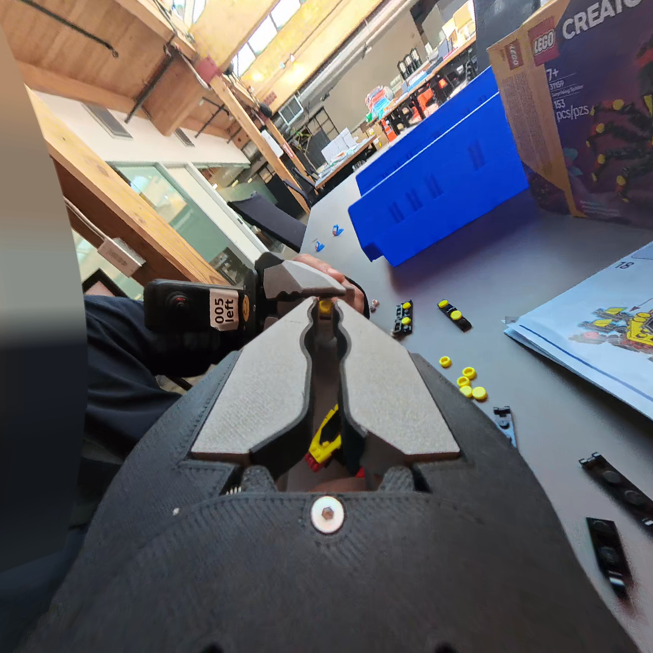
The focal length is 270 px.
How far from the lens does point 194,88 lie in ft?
13.934

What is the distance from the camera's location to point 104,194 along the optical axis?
2.790 feet

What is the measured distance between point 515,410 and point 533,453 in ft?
0.079

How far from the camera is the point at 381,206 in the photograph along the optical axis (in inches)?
12.50

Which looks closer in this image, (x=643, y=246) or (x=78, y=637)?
(x=78, y=637)

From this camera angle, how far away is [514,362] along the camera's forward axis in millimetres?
172

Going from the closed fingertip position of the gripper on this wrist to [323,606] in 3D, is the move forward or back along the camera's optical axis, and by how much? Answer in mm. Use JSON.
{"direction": "back", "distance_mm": 113}

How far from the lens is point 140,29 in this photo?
3334mm

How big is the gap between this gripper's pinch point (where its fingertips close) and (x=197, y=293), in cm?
14.6

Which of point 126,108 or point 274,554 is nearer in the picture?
point 274,554

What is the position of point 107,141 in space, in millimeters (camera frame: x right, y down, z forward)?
(-2619, -2208, 3278)

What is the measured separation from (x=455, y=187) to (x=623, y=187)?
0.491ft

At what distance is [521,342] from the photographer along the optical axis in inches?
6.87

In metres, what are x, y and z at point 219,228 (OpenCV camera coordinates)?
(-1.769, -1.633, 4.545)

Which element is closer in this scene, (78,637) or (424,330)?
(78,637)

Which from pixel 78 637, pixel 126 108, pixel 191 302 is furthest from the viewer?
pixel 126 108

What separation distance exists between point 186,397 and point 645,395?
16.7 cm

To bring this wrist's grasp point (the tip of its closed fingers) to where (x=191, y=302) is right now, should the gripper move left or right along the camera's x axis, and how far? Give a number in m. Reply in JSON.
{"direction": "left", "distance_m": 0.118}

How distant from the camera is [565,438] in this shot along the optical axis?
0.129m

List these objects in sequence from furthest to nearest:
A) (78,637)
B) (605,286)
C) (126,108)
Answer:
(126,108), (605,286), (78,637)

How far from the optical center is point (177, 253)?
38.97 inches

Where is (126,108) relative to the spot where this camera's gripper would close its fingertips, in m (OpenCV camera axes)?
(-2.827, -3.068, 3.724)

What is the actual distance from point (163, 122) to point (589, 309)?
20.123 feet

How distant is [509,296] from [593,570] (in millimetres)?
164

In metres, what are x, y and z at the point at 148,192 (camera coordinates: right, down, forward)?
(-2.454, -1.850, 3.777)

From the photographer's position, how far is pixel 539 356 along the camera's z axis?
16.3 centimetres

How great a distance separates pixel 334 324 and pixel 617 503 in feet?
0.427
